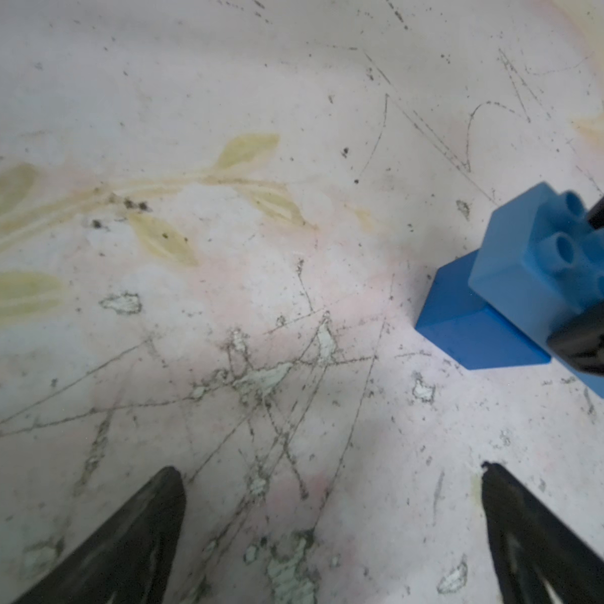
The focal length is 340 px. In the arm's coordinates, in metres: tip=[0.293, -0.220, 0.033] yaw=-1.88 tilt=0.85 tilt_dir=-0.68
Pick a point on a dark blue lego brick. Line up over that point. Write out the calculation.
Dark blue lego brick: pixel (457, 323)
Spot straight below the gripper: (310, 473)
Offset right in the picture ≈ 0.048 m
Offset up in the picture ≈ 0.047 m
Picture right, in the arm's axes = (cos(yaw), sin(yaw)) = (cos(-1.88), sin(-1.88)) = (-0.304, -0.953)
Picture up, in the arm's axes = (-sin(yaw), cos(yaw)) = (0.953, -0.304)
Move = offset right × picture right + offset up × picture up = 0.048 × (-0.304, -0.953) + 0.047 × (0.953, -0.304) = (0.030, -0.060) m
New position = tip + move = (0.293, -0.220) + (0.030, -0.060) = (0.323, -0.280) m
Distance to move = √(0.030² + (-0.060)²) = 0.067 m
Already lined up (within 0.02 m)? 0.067 ≥ 0.02, so no
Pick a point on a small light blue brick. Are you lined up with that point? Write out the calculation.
Small light blue brick: pixel (548, 265)
Spot straight below the gripper: (310, 473)
Offset right in the picture ≈ 0.046 m
Offset up in the picture ≈ 0.054 m
Picture right, in the arm's axes = (cos(yaw), sin(yaw)) = (cos(-1.88), sin(-1.88)) = (-0.304, -0.953)
Picture up, in the arm's axes = (-sin(yaw), cos(yaw)) = (0.953, -0.304)
Move = offset right × picture right + offset up × picture up = 0.046 × (-0.304, -0.953) + 0.054 × (0.953, -0.304) = (0.037, -0.060) m
New position = tip + move = (0.293, -0.220) + (0.037, -0.060) = (0.330, -0.280) m
Distance to move = √(0.037² + (-0.060)²) = 0.070 m
Lined up (within 0.02 m)? 0.070 ≥ 0.02, so no
